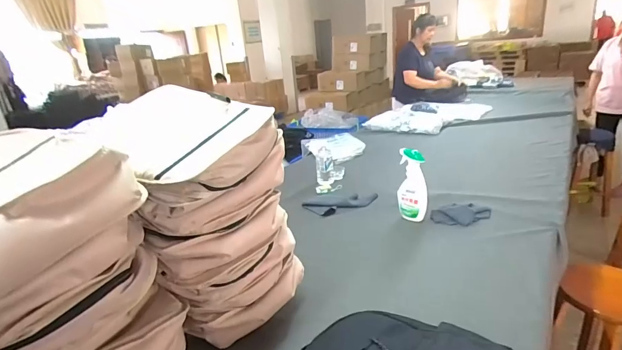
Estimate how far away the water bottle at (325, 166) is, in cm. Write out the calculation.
Opposite edges: (323, 146), (326, 185)
True size ≈ 17.4 cm
Size in pixels = √((326 - 323)² + (185 - 146)²) = 39 px
Focal length ≈ 360 px
Depth = focal length · true size / size in pixels = 360 · 17.4 / 39 = 160.6 cm
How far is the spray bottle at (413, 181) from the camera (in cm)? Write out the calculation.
Opposite edges: (412, 148), (412, 221)
True size ≈ 25.6 cm
Size in pixels = 221 - 148 = 73 px
Depth = focal length · true size / size in pixels = 360 · 25.6 / 73 = 126.2 cm
